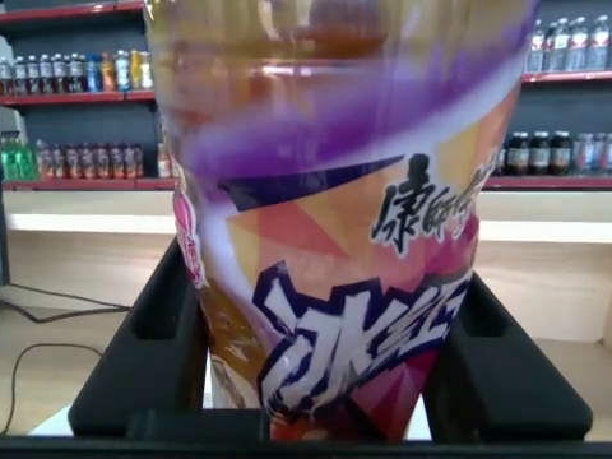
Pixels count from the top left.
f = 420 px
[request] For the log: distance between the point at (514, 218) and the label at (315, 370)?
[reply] 38.4 centimetres
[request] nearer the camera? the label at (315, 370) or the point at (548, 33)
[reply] the label at (315, 370)
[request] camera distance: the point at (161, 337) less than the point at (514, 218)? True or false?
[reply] true
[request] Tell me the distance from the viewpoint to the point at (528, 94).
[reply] 187.8 centimetres
